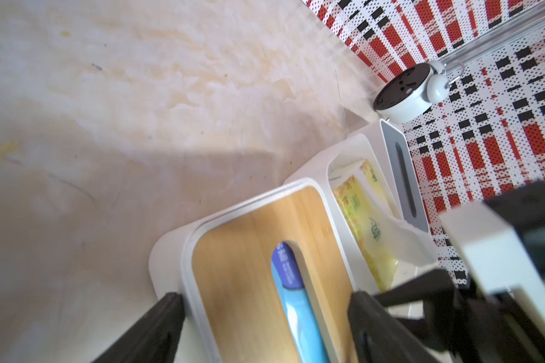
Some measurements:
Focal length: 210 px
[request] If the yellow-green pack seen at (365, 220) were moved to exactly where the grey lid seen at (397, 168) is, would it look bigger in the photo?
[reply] no
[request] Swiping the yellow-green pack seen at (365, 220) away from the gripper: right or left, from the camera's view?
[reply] right
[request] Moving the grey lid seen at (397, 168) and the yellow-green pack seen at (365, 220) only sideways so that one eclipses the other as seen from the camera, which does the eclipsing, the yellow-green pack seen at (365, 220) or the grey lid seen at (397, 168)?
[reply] the yellow-green pack
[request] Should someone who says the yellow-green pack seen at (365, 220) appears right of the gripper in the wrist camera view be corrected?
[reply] no
